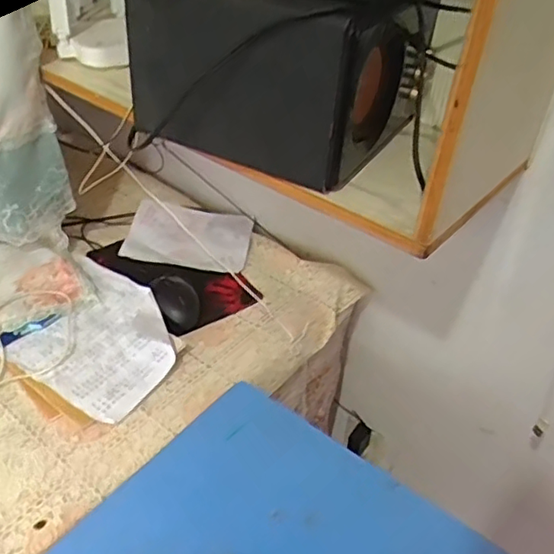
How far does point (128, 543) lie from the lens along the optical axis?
0.630 m

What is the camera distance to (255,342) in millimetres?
868

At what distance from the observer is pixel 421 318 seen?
928 mm

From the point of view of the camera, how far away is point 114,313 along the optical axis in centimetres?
87.4

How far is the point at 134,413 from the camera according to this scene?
2.471ft

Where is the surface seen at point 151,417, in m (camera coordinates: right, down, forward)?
(-0.158, 0.177, 0.751)

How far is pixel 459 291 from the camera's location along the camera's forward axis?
85.9 centimetres

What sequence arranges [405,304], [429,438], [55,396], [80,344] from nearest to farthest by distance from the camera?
[55,396], [80,344], [405,304], [429,438]

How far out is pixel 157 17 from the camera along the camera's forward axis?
57.8 centimetres

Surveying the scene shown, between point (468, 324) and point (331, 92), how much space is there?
1.598ft

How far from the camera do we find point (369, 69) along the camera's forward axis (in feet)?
1.967

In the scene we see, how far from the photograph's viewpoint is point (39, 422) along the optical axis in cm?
72.7

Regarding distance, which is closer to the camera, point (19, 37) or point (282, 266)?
point (19, 37)

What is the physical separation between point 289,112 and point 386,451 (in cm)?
79.0

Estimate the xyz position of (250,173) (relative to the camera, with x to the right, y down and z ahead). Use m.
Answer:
(-0.029, -0.112, 0.631)

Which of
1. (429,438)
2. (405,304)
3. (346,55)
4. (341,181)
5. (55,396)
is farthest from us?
(429,438)

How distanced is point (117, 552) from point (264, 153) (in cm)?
44.2

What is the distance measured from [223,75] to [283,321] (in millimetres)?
414

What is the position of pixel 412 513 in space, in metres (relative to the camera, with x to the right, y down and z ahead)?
(0.146, 0.255, 0.637)

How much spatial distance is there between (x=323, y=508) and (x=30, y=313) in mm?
489

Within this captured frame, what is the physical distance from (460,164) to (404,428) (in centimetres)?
53.0

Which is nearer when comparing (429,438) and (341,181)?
(341,181)

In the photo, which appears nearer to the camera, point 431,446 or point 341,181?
point 341,181
